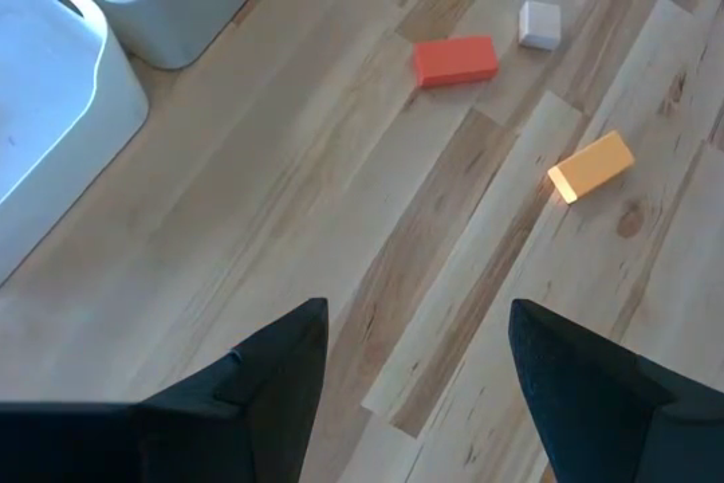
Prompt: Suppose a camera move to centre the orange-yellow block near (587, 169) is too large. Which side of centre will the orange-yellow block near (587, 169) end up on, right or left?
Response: Left

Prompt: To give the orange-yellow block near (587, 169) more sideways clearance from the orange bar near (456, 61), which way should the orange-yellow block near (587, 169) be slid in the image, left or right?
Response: Right

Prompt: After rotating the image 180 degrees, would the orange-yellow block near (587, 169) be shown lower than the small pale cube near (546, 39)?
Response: No

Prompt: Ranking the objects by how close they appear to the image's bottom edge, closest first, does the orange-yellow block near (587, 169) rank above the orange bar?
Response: Yes

